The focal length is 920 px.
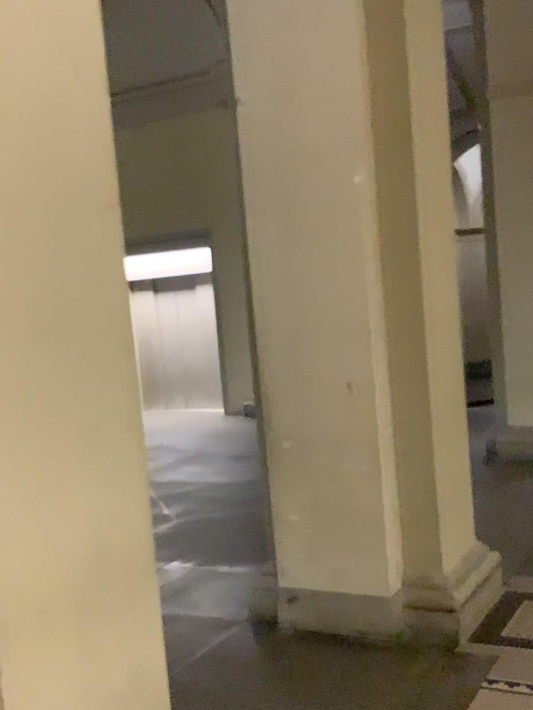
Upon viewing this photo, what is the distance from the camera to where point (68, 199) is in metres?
2.00

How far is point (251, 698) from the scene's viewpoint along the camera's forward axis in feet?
11.7

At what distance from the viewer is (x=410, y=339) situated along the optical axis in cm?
418

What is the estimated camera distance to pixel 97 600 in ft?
6.61

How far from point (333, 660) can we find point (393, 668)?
28 centimetres

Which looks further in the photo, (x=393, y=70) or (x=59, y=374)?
(x=393, y=70)

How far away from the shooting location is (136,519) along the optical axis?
7.01 feet

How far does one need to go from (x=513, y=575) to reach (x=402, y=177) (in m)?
2.12

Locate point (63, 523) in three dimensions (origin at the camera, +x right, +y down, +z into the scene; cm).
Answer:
(-43, 36, 193)

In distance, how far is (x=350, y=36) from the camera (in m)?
3.89

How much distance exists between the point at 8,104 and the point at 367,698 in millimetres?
2607

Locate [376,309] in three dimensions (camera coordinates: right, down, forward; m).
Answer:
(0.48, -0.19, 4.01)

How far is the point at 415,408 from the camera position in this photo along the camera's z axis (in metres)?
4.21

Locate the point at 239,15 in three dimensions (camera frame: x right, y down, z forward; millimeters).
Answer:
(-119, -1483, 4093)

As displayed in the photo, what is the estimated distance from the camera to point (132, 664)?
2.11 m

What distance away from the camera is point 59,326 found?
1.96 meters

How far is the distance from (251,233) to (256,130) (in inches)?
17.5

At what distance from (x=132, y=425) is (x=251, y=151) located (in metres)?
2.25

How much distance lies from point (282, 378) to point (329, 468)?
454 mm
